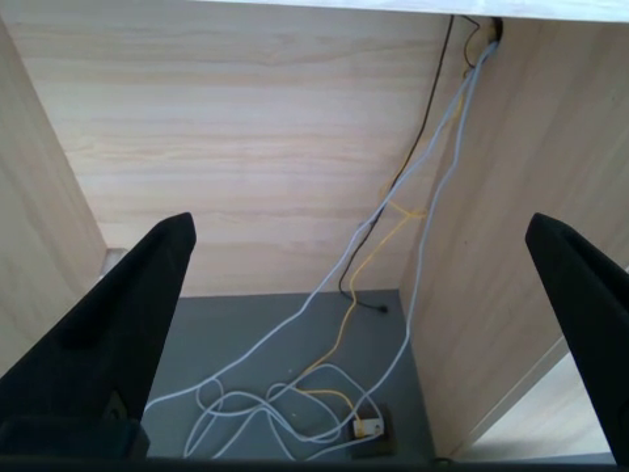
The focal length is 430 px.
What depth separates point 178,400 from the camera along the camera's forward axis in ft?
3.21

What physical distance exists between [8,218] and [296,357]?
25.02 inches

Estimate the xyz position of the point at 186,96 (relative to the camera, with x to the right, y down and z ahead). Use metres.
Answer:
(-0.208, -0.229, 0.750)

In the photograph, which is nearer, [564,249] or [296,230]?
[564,249]

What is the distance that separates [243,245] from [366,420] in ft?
1.54

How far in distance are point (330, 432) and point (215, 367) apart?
0.971ft

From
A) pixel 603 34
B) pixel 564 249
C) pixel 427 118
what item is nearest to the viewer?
pixel 564 249

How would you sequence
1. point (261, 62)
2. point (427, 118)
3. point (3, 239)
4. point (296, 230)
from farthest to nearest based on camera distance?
point (296, 230) → point (427, 118) → point (261, 62) → point (3, 239)

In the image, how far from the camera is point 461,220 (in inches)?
31.43

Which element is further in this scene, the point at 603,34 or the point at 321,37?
the point at 321,37

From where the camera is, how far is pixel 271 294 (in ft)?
3.77

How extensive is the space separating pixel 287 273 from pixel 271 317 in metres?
0.12

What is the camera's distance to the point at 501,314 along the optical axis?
26.44 inches

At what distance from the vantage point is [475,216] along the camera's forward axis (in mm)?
746

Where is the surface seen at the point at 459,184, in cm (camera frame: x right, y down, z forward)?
(26.6, -9.2, 80.2)

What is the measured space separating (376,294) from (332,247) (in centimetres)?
20.9

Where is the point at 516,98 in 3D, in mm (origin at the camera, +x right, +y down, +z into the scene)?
(289, -194, 626)

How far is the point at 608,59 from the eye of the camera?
0.46 metres

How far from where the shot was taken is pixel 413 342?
1.06 meters

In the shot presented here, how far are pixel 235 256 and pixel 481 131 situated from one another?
596mm

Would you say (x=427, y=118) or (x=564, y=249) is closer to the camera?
(x=564, y=249)

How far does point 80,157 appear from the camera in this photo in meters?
0.82

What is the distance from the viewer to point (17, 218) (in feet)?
2.20
